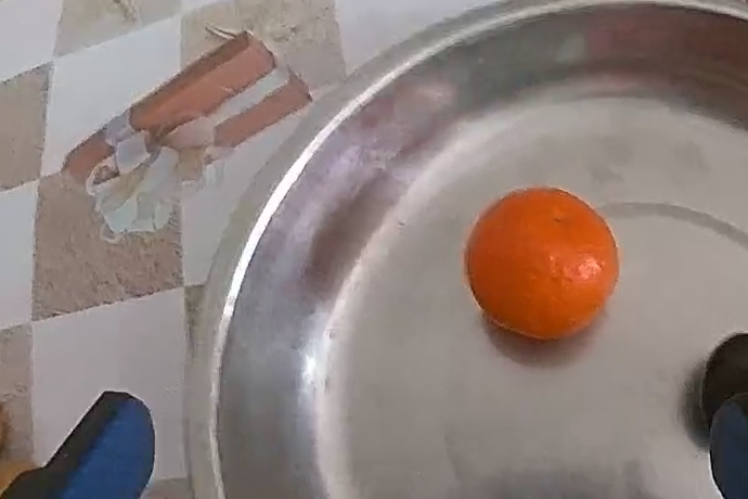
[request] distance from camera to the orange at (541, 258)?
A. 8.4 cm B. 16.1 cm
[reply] B
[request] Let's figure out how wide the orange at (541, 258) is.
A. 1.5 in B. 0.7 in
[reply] A
